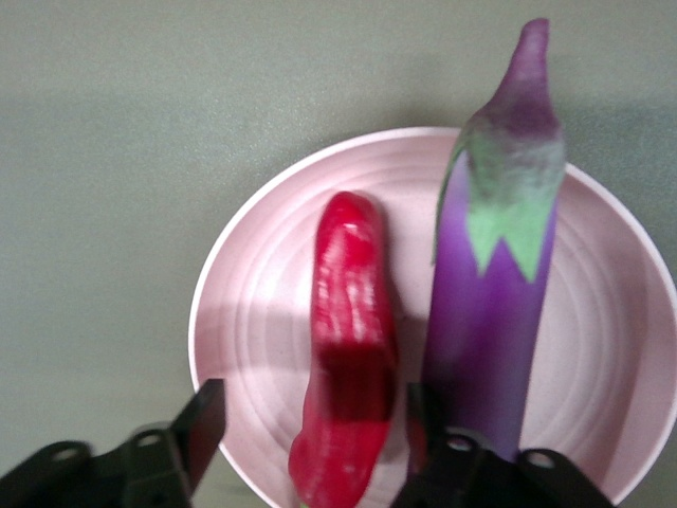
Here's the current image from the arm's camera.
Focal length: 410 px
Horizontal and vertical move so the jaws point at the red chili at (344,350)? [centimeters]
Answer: Shift 1.1 cm to the right and 2.9 cm up.
